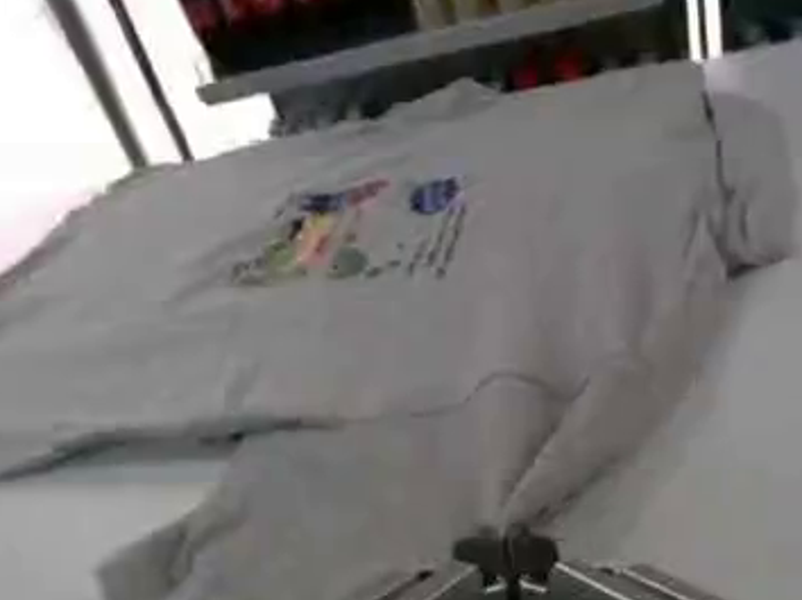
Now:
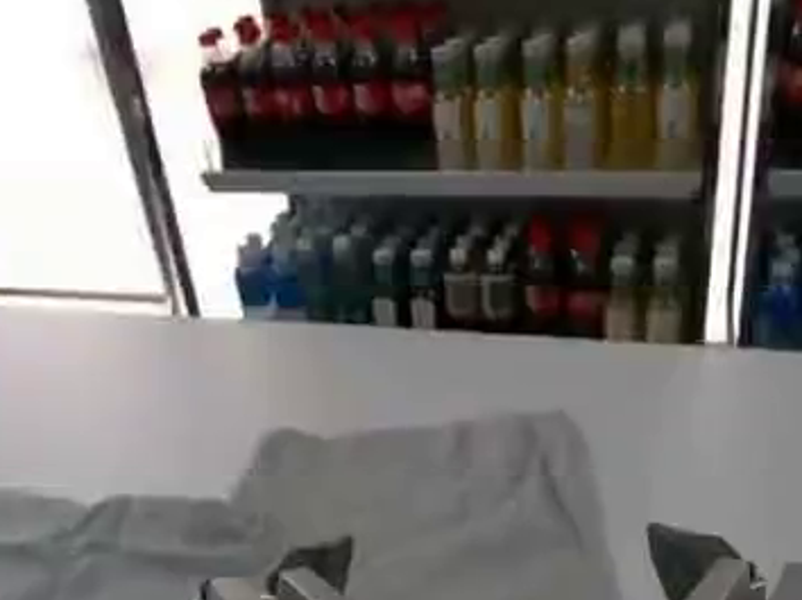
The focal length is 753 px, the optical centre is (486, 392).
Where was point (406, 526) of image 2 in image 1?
[533, 190]
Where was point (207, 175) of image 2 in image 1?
[202, 88]
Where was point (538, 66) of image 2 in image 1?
out of view
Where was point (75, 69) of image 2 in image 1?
[34, 31]
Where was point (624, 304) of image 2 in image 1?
hidden
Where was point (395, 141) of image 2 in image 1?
[373, 14]
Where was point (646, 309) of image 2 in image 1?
hidden
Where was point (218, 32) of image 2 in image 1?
out of view
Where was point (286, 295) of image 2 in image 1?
hidden
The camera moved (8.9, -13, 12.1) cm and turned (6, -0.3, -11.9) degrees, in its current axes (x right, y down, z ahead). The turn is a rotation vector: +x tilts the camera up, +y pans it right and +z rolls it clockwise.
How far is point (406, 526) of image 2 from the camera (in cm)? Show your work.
In image 1: (533, 190)
Lens distortion: small
Without the rotation = (533, 190) rotated by (-6, 0.3, 11.9) degrees = (568, 286)
Disparity in y = 286 - 526 = -240 px
Pixels from centre = 286 - 392 = -106 px
Depth = (focal length * move down - pixels from centre * move ahead) / disparity = (753 * (-13) - (-106) * 12.1) / (-240) = (-9789 - (-1282.6)) / (-240) = -8506.4 / (-240) = 35.4 cm
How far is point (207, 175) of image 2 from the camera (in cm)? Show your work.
In image 1: (202, 88)
Lens distortion: small
Without the rotation = (202, 88) rotated by (-6, 0.3, 11.9) degrees = (275, 128)
Disparity in x = 275 - 207 = 68 px
Pixels from centre = 275 - 486 = -211 px
Depth = (focal length * move right - pixels from centre * move ahead) / disparity = (753 * 8.9 - (-211) * 12.1) / 68 = (6701.7 - (-2553.1)) / 68 = 9254.8 / 68 = 136.1 cm
